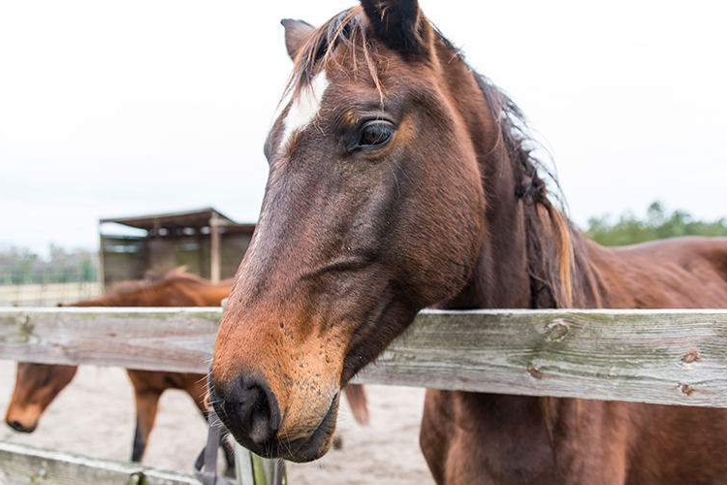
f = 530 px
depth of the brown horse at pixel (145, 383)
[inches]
The brown horse at pixel (145, 383) is at a depth of 114.4 in.
